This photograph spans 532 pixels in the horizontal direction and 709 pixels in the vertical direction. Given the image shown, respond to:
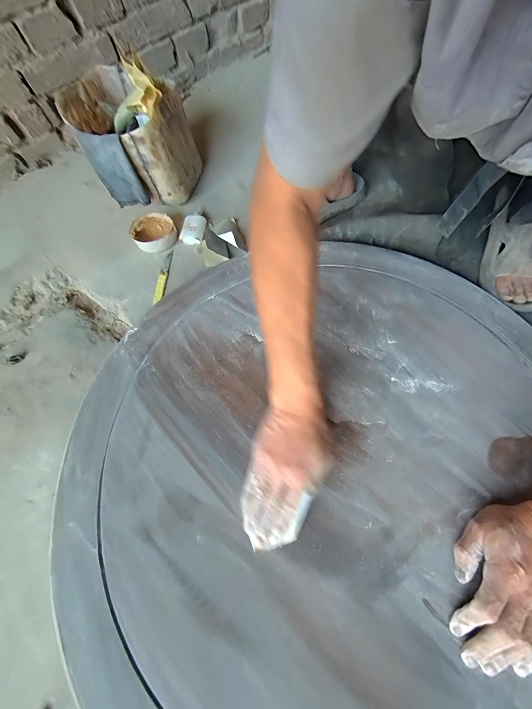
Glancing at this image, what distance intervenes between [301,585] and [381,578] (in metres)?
0.094

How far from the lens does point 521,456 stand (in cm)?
36.8

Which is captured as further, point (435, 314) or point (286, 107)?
point (435, 314)

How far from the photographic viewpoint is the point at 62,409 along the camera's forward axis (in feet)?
1.622

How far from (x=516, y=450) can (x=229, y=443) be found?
39.6 cm

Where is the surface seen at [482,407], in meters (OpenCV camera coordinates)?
(0.315, 0.077, 0.397)

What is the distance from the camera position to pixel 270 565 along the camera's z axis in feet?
1.094

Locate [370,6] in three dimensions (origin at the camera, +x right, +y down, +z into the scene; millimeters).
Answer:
(57, -189, 148)

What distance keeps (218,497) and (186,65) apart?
1.157 meters

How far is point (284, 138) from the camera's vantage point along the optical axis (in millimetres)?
225

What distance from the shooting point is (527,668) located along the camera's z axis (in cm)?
28.1

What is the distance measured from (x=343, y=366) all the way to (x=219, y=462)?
0.235 m

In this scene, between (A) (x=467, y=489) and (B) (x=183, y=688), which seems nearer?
(B) (x=183, y=688)

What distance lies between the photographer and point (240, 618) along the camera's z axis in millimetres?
314

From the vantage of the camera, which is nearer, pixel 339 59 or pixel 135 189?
pixel 339 59

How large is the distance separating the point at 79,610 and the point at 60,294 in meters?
0.597

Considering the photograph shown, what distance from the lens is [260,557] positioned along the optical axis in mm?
336

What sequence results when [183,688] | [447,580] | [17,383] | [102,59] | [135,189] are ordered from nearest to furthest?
1. [183,688]
2. [447,580]
3. [17,383]
4. [135,189]
5. [102,59]

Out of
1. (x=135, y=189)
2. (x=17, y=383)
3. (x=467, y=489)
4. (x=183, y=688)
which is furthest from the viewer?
(x=135, y=189)

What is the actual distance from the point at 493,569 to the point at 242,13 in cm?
138.4

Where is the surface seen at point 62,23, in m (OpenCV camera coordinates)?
(-0.465, -0.755, 0.620)

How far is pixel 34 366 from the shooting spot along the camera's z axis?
0.536 m

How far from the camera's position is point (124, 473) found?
1.226 feet
